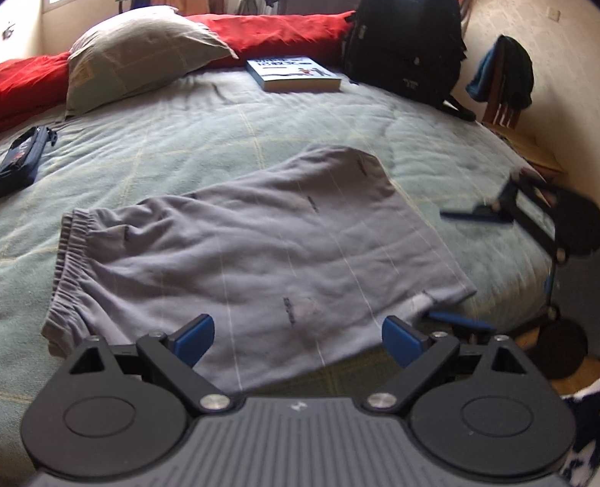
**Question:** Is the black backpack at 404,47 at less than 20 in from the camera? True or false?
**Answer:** false

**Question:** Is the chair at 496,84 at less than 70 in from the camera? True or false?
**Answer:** true

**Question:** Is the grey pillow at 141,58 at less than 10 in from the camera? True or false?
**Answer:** false

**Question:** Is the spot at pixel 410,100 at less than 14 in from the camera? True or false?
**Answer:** false

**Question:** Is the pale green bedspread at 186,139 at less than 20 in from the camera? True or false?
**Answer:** true

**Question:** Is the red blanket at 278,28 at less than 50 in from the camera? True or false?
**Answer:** true

